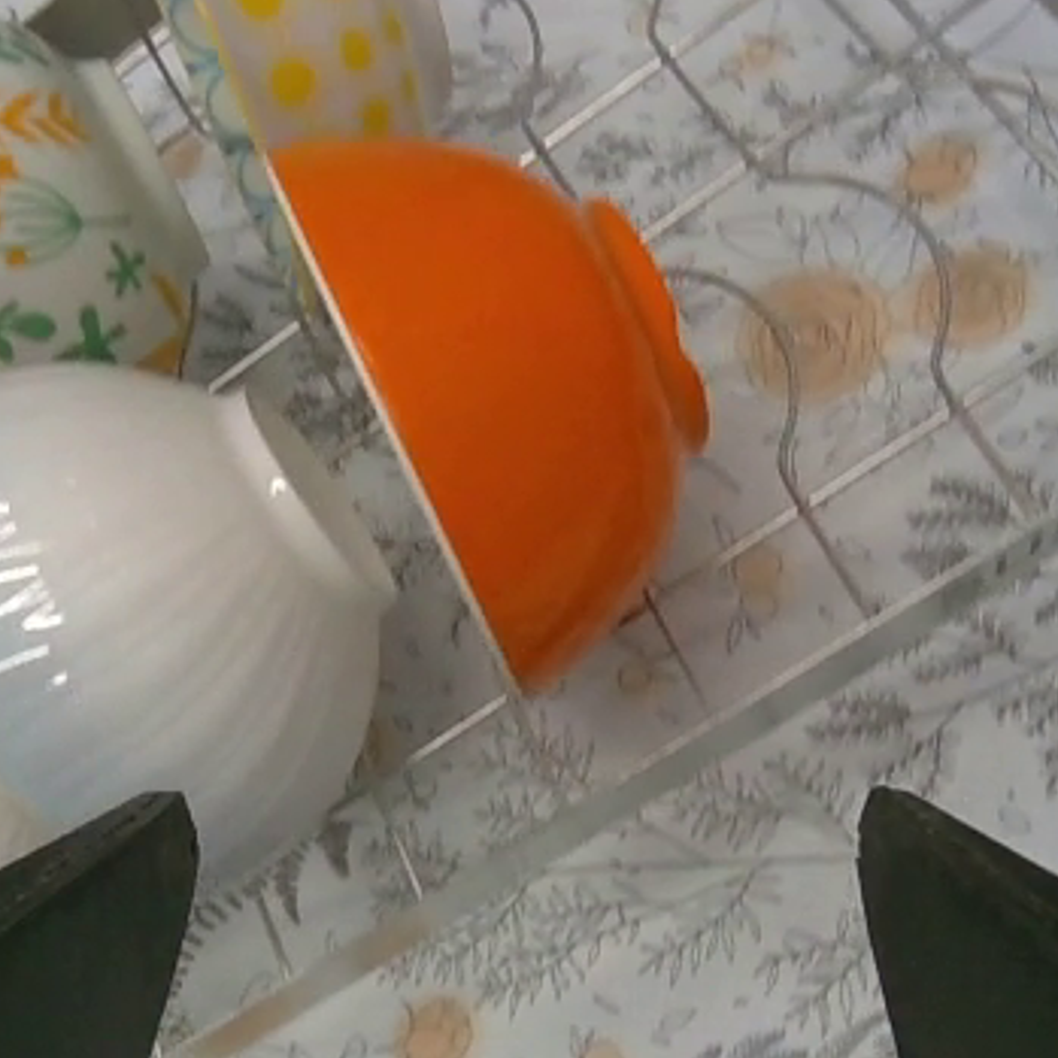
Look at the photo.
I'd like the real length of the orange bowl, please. around 9.1 cm
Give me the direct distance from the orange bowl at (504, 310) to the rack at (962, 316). around 16.0 cm
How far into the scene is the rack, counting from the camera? around 30.5 cm
